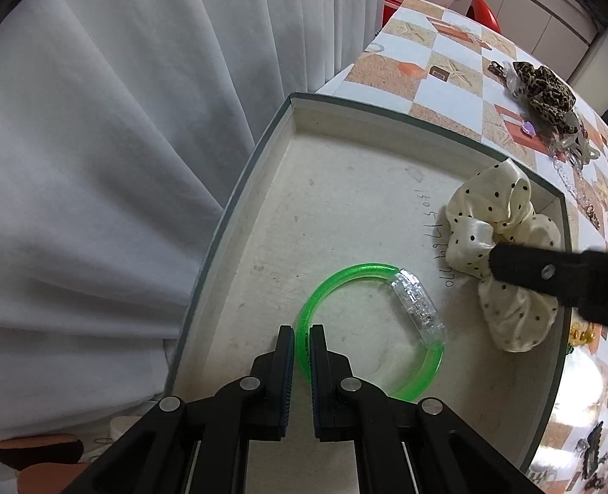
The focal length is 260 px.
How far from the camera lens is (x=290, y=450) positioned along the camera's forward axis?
0.371 ft

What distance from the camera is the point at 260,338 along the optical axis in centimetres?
13.6

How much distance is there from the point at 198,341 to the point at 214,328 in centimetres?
1.7

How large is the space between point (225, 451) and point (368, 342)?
0.099 m

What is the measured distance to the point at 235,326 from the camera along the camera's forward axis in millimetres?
140

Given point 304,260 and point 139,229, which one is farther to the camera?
point 139,229

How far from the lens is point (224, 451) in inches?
1.78

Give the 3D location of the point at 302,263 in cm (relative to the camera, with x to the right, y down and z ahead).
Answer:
(-0.1, 0.9, 14.7)

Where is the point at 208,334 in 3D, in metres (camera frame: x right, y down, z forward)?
(-0.054, 0.049, 0.135)

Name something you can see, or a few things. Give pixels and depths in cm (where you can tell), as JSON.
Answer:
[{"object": "green bracelet", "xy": [368, 269]}, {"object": "box floor", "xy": [435, 239], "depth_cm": 14.4}]

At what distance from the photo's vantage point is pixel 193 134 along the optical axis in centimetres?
38.1

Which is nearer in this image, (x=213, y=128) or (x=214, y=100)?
(x=214, y=100)

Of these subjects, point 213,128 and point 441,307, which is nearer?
point 441,307

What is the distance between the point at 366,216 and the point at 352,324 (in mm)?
63

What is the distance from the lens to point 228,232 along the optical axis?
132mm

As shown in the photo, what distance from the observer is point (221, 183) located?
53.2cm

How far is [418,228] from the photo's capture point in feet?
0.481

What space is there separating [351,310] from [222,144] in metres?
0.422
